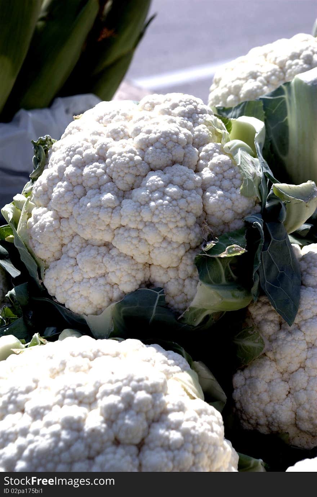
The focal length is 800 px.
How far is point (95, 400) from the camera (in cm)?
48.3
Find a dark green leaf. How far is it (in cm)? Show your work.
Position in the image: (276, 260)
Opposite edges: (271, 191), (289, 324)
Size in pixels = √((289 - 271)² + (324 - 191)²) = 134 px
Actual size ≈ 9.5 cm
Distance = focal length · actual size / size in pixels = 800 · 9.5 / 134 = 56.7 cm
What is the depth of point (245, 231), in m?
0.56
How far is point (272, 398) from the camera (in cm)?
56.0
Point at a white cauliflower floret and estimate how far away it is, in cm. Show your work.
Position in the image: (133, 200)
Opposite edges: (49, 292), (214, 117)
Size in pixels = √((214 - 49)² + (292 - 117)²) = 241 px
Actual size ≈ 17.0 cm
Distance = focal length · actual size / size in pixels = 800 · 17.0 / 241 = 56.4 cm
